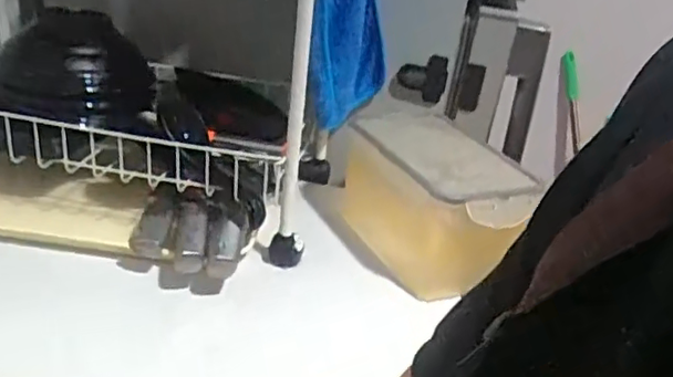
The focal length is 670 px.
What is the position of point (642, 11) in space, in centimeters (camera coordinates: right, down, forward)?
(60.2, -34.8, 132.0)

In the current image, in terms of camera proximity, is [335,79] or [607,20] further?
[607,20]

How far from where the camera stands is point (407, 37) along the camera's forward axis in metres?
0.814

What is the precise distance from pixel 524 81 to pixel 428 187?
1.068 feet

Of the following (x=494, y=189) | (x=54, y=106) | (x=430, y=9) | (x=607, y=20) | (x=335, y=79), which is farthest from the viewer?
(x=607, y=20)

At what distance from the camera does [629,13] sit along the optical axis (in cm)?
130.8

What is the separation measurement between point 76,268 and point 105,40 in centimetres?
24.6

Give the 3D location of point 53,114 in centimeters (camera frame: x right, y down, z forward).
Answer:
(-27.9, -7.3, 65.8)

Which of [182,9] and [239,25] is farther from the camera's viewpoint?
[239,25]

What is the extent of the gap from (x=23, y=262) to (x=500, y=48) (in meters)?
0.539

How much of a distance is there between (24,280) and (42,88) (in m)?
0.184

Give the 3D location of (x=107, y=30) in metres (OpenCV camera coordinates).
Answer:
(-0.242, -0.167, 0.705)

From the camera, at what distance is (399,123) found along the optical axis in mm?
721

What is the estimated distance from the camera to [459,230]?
0.662 metres

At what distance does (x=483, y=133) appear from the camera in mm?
799

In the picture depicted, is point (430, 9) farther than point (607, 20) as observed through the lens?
No

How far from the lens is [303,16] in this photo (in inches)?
21.32

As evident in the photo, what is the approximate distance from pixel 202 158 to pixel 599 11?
94.4 centimetres

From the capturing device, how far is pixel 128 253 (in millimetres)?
617

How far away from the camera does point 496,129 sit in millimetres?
840

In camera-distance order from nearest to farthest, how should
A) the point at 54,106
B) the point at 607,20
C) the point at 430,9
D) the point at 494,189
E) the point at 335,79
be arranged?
1. the point at 494,189
2. the point at 54,106
3. the point at 335,79
4. the point at 430,9
5. the point at 607,20

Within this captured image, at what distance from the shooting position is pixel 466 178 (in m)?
0.601

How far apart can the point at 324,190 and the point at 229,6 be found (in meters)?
0.243
